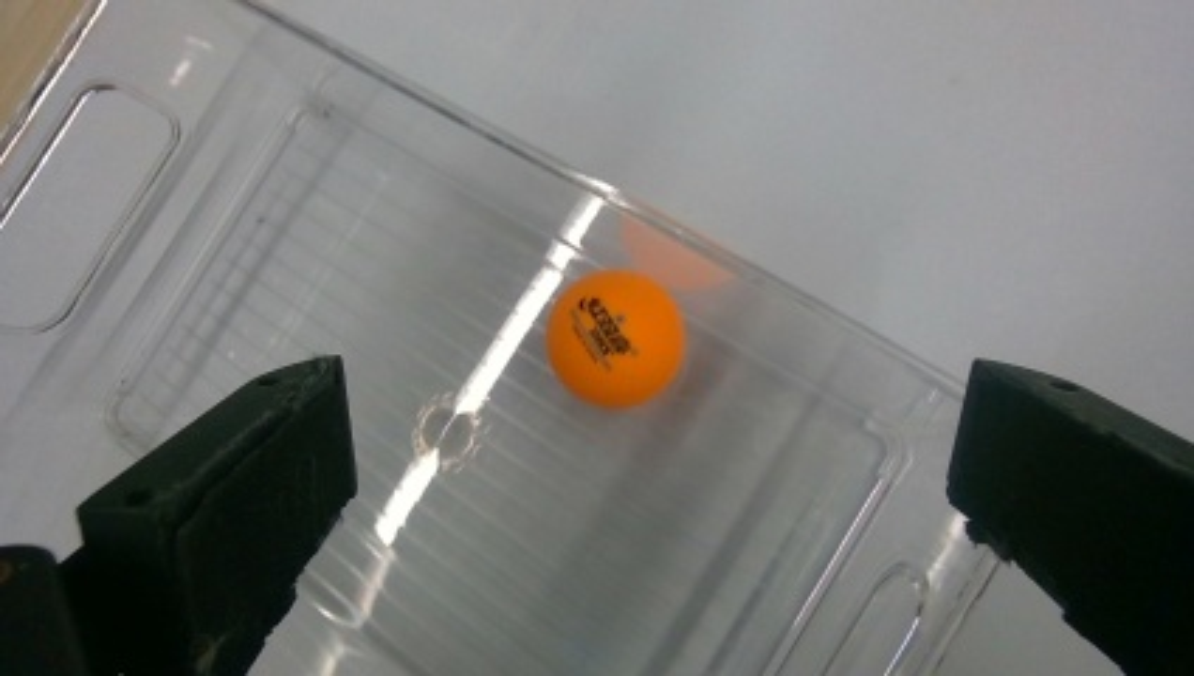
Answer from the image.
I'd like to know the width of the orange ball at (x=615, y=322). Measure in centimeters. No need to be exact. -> 4 cm
